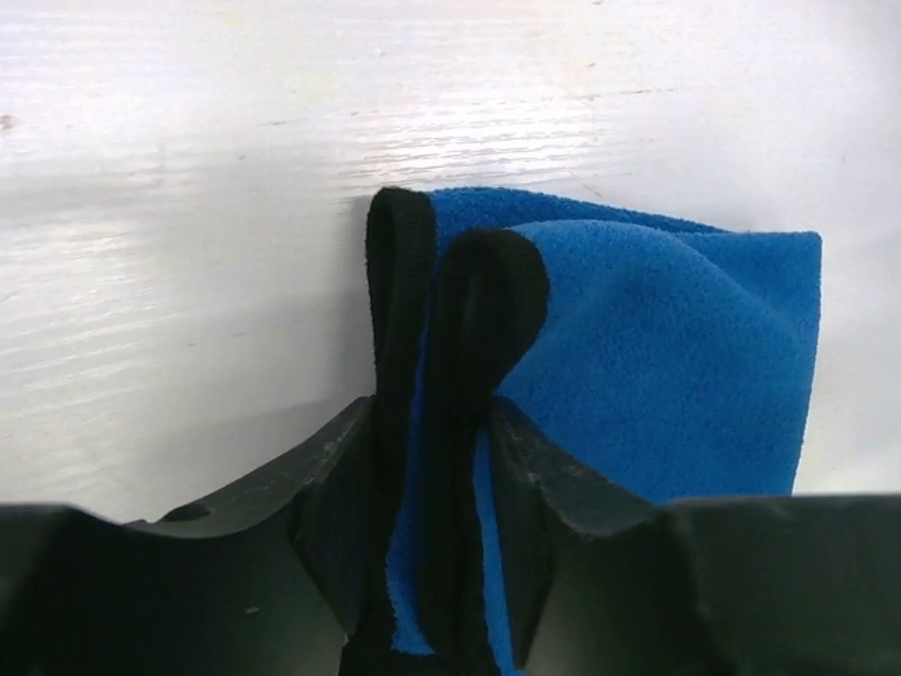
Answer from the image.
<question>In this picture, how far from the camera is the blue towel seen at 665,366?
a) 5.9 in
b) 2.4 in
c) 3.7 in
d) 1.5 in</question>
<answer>a) 5.9 in</answer>
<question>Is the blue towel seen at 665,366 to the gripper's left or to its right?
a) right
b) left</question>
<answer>a) right</answer>
